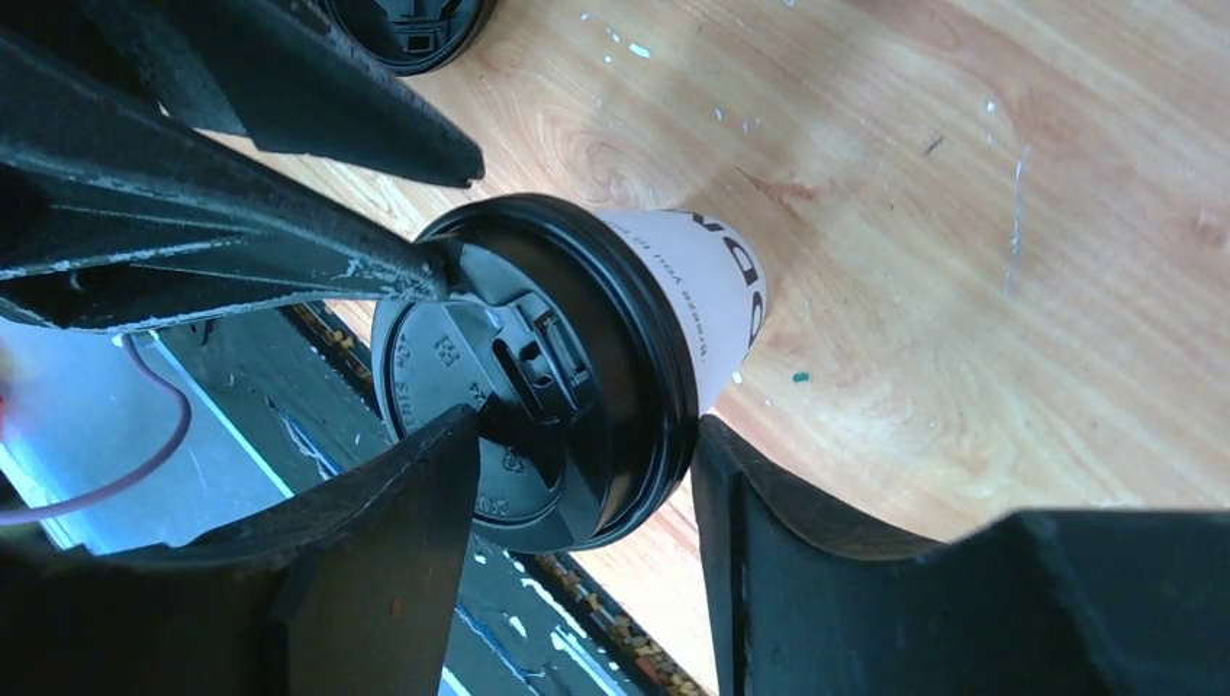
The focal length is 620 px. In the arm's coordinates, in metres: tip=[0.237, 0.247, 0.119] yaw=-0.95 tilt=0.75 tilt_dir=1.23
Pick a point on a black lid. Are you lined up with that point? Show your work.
Black lid: at (417, 32)
Where the gripper would land if lowered vertically: (584, 419)
Offset right in the picture ≈ -0.133 m
Offset up in the picture ≈ 0.112 m
Picture right, in the arm's axes = (cos(yaw), sin(yaw)) = (cos(-0.95), sin(-0.95)) = (0.582, -0.813)
Picture up, in the arm's axes = (-sin(yaw), cos(yaw)) = (0.813, 0.582)
Move = offset right × picture right + offset up × picture up = -0.133 × (0.582, -0.813) + 0.112 × (0.813, 0.582) = (0.014, 0.173) m
Goal = tip + move = (0.237, 0.247) + (0.014, 0.173) = (0.251, 0.420) m
Distance to move = √(0.014² + 0.173²) = 0.174 m
Lined up (within 0.02 m)? 0.174 ≥ 0.02, so no
